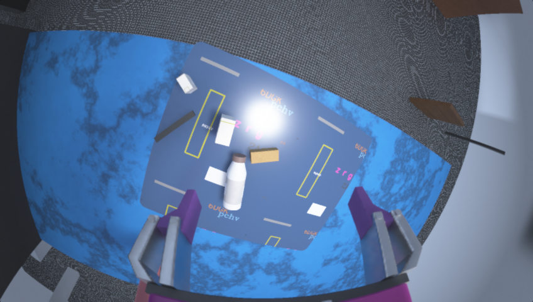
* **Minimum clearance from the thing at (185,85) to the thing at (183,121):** 4 cm
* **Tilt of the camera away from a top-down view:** 21°
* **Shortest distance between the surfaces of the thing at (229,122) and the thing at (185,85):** 8 cm
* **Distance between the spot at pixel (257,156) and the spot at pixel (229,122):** 11 cm
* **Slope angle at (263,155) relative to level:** 1°
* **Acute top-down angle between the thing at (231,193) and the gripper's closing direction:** 78°
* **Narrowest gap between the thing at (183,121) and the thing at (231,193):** 12 cm
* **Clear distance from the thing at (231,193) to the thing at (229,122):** 3 cm
